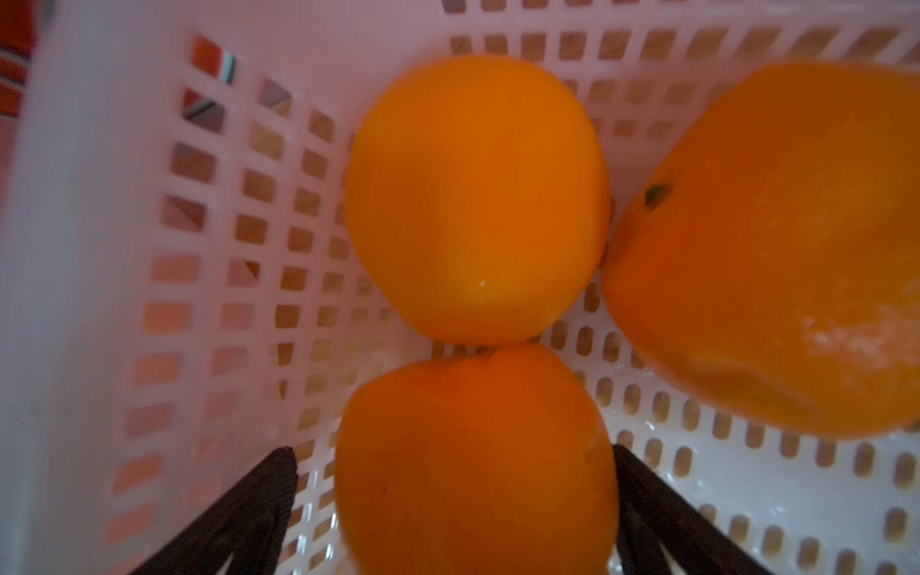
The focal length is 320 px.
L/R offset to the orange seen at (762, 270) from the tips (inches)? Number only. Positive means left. -2.1
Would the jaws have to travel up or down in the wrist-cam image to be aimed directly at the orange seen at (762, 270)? up
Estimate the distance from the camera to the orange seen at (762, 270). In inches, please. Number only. 2.2
